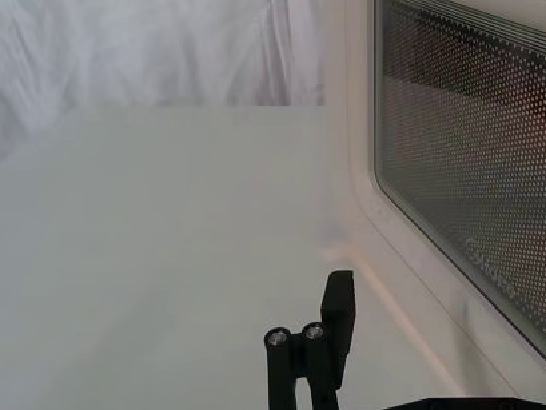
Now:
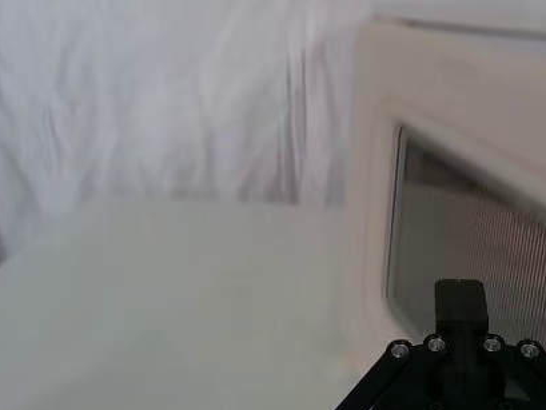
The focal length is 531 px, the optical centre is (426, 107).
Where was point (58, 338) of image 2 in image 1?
[42, 239]
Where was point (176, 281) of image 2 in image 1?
[163, 181]
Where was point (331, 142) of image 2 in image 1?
[318, 39]
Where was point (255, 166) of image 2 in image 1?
[241, 69]
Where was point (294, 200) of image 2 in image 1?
[283, 104]
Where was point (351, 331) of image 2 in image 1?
[343, 215]
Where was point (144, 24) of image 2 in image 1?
out of view
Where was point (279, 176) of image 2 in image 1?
[267, 79]
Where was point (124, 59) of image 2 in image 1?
out of view
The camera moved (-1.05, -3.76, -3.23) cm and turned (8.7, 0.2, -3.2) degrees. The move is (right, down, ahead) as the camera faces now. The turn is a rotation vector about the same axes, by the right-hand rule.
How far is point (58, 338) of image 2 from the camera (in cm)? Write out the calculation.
In image 1: (42, 239)
Lens distortion: too large to triangulate
Depth by eye ~ 39.8 cm
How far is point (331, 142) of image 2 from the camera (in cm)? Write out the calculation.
In image 1: (318, 39)
Lens distortion: small
Without the rotation = (318, 39) rotated by (-8.7, -0.2, 3.2) degrees = (319, 114)
Disparity in y = 114 - 142 = -28 px
Pixels from centre = 114 - 107 = 7 px
Depth = (focal length * move down - pixels from centre * move ahead) / disparity = (531 * (-3.76) - 7 * (-3.23)) / (-28) = (-1996.56 - (-22.61)) / (-28) = -1973.95 / (-28) = 70.5 cm
